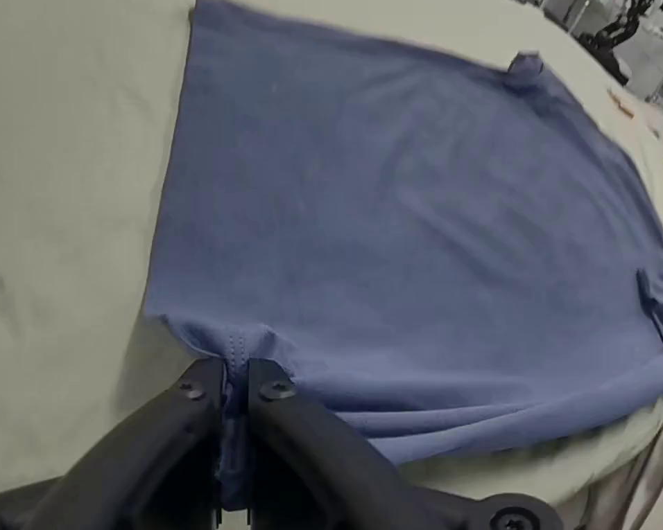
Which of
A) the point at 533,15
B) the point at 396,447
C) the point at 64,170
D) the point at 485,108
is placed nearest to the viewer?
the point at 396,447

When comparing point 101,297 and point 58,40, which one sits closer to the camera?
point 101,297

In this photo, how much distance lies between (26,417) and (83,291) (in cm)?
7.4

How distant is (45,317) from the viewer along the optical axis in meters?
0.16

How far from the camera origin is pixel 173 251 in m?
0.21

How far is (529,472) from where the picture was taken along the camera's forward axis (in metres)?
0.23

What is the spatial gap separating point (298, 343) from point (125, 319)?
0.302ft

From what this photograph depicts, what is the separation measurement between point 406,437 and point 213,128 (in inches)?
9.43

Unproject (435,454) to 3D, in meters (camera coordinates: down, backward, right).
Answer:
(0.085, -0.165, 0.050)

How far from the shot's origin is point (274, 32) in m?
0.37

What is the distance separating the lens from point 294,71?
34.6 cm

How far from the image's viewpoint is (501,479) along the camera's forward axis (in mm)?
223

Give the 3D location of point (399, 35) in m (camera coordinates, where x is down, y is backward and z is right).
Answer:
(-0.316, -0.494, 0.112)

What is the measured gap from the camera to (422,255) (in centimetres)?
28.6

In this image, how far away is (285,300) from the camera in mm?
225

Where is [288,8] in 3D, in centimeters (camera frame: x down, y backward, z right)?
(-32.7, -43.0, -4.1)

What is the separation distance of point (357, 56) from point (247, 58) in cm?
13.7

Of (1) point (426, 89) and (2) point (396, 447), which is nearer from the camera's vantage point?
(2) point (396, 447)

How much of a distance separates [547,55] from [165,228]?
0.95 meters

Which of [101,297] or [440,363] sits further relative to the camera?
[440,363]

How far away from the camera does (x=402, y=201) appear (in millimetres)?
309

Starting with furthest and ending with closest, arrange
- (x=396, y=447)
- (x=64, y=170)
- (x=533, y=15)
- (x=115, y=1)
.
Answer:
(x=533, y=15) > (x=115, y=1) > (x=64, y=170) > (x=396, y=447)

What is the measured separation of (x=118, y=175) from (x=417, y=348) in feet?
0.72
